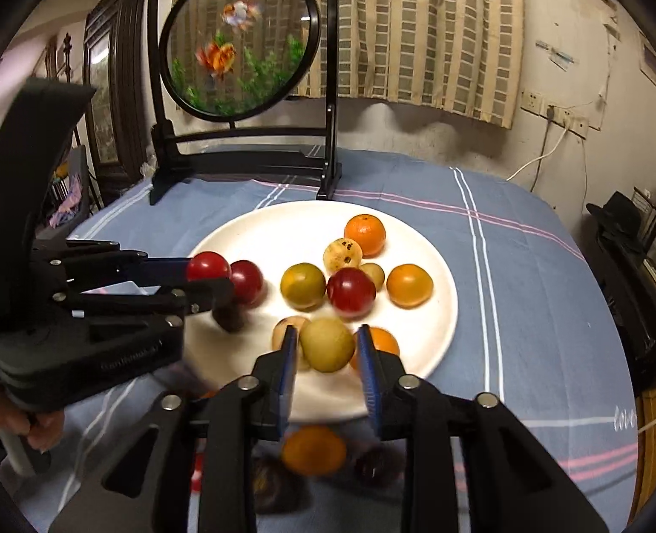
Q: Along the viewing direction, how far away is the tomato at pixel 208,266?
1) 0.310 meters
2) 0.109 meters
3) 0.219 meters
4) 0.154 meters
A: 4)
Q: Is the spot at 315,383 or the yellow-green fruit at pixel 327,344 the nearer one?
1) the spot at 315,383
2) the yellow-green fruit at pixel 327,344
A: 2)
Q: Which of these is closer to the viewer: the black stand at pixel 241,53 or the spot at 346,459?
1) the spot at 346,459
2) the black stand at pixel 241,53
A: 1)
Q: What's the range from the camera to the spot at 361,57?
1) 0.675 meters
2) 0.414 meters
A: 1)
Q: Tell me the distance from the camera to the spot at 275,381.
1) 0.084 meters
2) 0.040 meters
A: 1)
